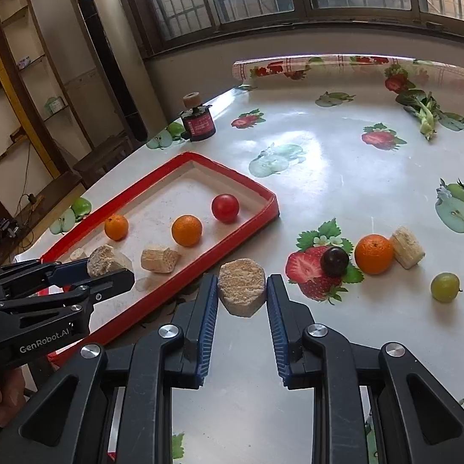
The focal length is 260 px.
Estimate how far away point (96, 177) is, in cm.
155.9
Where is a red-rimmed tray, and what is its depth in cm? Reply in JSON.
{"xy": [182, 187], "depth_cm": 38.6}
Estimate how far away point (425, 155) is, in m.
0.309
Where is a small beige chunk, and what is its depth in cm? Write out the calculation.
Pixel: (241, 277)
Edge pixels: (242, 258), (242, 316)
Size in pixels = 316 - 258 = 58 px
Physical size ≈ 2.8 cm
Depth = focal length · physical size / size in pixels = 260 · 2.8 / 58 = 12.6 cm
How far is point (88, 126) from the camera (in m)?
1.830
